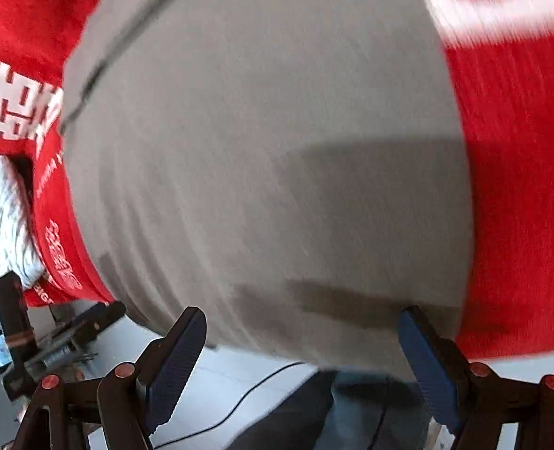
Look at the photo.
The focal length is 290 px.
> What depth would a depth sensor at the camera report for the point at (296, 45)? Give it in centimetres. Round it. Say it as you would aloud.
eleven centimetres
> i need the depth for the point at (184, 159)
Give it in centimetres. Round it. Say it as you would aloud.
sixteen centimetres
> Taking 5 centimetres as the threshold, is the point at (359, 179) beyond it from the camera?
yep
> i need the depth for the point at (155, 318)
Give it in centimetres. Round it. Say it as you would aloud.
twenty-five centimetres
